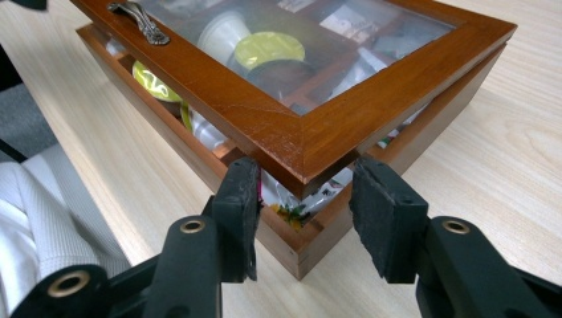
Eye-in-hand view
Of point (115, 98) and the lid at (370, 100), nearest the camera position is the lid at (370, 100).
The z-distance from the camera to point (105, 166) is 0.214 m.
The photo places point (272, 284) at a depth of 0.157 m.
Of point (175, 70) and point (525, 106), the lower depth value goes to point (175, 70).
In the real scene, the lid at (370, 100) and point (525, 106) are separated by 0.188 m, point to point.
Checking point (138, 236) against point (114, 107), the one with less depth is point (138, 236).
